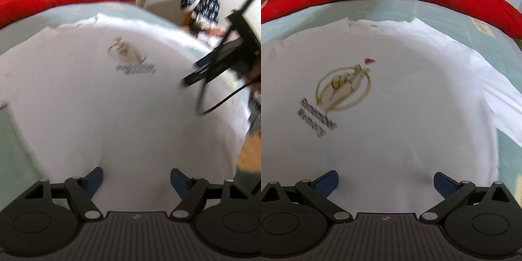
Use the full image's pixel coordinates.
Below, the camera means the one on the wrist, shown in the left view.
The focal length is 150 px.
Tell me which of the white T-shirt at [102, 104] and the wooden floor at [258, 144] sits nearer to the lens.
The white T-shirt.
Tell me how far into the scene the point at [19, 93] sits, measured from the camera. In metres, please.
0.176 metres.
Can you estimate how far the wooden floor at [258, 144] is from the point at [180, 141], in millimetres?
2242 millimetres.
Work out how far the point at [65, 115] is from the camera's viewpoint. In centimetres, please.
17.9 centimetres.
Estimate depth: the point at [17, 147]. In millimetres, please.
143 millimetres.
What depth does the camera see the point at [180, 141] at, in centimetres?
20.7 centimetres.
